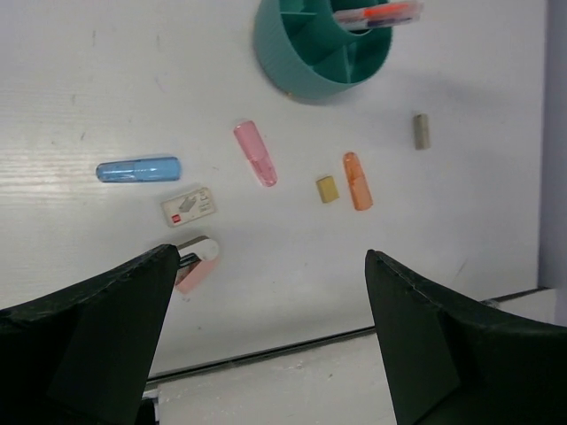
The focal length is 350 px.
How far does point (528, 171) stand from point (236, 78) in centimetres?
60.9

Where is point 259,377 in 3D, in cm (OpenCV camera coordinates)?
(-3.2, 21.3, 45.5)

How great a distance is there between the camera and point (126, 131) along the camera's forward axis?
37.7cm

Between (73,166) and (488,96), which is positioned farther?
(488,96)

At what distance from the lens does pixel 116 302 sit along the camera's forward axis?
0.320 feet

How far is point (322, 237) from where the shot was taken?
0.490 metres

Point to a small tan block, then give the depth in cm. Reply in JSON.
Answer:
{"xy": [327, 189], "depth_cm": 47.7}

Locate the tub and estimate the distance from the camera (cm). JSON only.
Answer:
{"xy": [301, 64], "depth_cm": 36.1}

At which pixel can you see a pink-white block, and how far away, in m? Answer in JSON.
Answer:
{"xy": [197, 266], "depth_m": 0.394}

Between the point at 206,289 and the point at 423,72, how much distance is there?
468 mm

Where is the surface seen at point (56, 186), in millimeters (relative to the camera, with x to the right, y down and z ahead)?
(-232, -30, 352)

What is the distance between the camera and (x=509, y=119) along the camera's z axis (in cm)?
65.1

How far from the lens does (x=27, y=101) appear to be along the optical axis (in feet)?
1.109

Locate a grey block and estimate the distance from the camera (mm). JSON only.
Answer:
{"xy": [422, 131], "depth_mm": 539}

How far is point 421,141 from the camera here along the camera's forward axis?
544 millimetres

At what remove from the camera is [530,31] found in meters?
0.662

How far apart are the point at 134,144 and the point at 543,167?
784 millimetres

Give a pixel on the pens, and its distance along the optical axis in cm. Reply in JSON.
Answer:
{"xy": [381, 13], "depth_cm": 34.6}

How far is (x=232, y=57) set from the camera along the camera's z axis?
0.421 metres

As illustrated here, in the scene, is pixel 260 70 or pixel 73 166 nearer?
pixel 73 166

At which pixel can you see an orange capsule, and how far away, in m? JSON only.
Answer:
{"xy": [357, 180], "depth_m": 0.500}

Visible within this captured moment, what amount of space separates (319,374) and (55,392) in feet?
1.555

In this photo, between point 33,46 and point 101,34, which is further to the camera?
point 101,34
